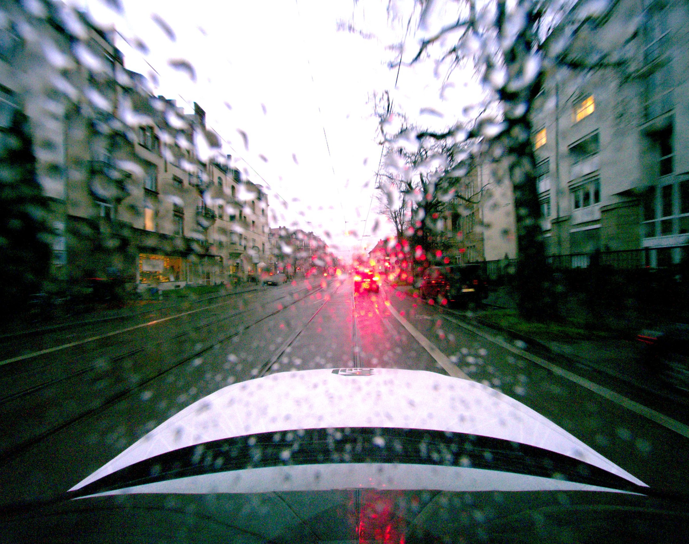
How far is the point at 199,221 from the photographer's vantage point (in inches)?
1115

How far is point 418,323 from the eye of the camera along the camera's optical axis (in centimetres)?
752

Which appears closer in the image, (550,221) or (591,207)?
(591,207)

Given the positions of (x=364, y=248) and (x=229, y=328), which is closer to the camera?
(x=229, y=328)

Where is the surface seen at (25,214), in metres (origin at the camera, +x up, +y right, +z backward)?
(1.95, -11.40, -9.09)

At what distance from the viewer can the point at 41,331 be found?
24.6 feet

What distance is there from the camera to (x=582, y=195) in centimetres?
1665

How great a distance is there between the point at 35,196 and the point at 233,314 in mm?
8251

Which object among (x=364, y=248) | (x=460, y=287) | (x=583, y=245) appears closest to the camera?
(x=460, y=287)

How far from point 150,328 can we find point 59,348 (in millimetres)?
2037

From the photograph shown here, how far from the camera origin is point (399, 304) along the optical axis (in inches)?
477

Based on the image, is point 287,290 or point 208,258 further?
point 208,258

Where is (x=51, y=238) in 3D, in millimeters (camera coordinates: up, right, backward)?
(1204, -11419, -9899)

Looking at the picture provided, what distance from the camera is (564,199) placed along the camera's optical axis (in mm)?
17944

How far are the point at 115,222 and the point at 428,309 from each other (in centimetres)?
2235

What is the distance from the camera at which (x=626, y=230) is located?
46.4 ft

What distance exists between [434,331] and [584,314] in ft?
17.3

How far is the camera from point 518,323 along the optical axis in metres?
6.56

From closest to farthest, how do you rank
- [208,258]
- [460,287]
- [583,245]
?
[460,287] < [583,245] < [208,258]

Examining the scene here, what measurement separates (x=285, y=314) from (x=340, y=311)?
2.06 meters

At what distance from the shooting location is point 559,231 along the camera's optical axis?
18.4 m

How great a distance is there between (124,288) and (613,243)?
93.5 feet

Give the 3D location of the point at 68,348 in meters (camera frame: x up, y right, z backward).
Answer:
(-1.71, -6.21, -5.71)
